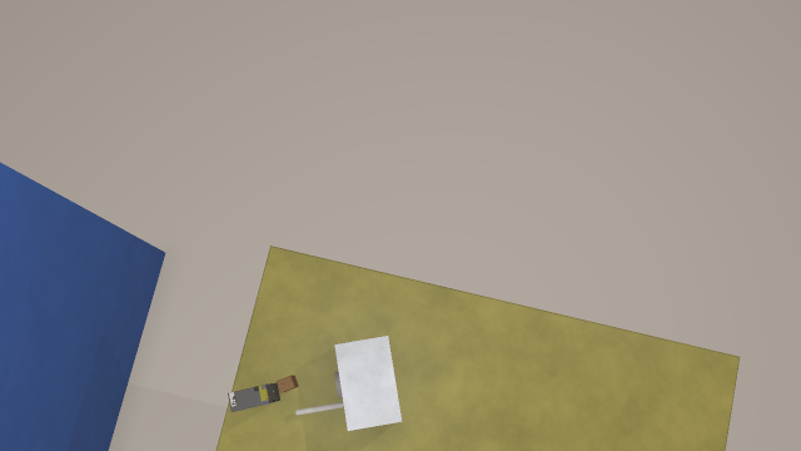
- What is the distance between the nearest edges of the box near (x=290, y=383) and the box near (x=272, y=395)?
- 0.6 cm
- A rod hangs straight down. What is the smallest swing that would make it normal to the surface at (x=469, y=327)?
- 0 deg
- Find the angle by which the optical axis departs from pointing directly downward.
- 10 deg
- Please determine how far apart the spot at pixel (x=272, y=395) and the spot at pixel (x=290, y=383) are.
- 3.4 cm
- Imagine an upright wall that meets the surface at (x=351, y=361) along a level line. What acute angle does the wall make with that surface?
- 90 deg
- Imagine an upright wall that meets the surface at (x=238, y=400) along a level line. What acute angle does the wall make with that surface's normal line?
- 0 deg
